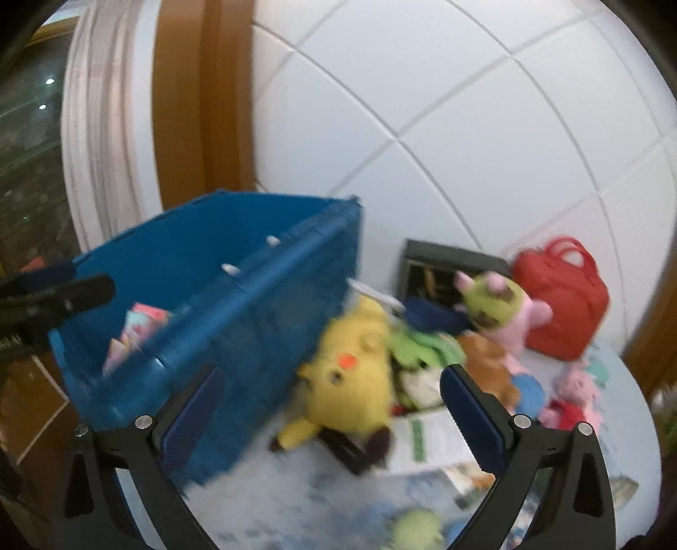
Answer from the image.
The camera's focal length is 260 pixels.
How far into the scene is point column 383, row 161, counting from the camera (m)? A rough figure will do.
0.64 m
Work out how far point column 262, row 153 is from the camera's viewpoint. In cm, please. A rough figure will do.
75 cm
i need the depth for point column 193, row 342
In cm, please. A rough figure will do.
20 cm
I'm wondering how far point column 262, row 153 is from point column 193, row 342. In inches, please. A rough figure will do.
29 in
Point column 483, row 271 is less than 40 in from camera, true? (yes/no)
yes
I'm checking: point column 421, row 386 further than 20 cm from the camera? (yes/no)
yes
